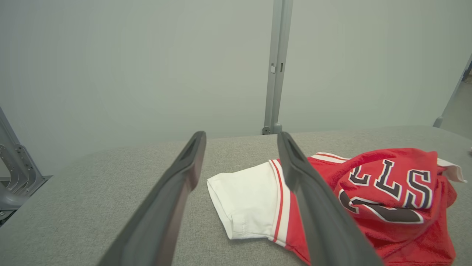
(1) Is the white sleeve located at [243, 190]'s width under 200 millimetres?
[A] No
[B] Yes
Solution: B
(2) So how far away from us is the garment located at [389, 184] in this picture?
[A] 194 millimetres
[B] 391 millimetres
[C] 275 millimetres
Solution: A
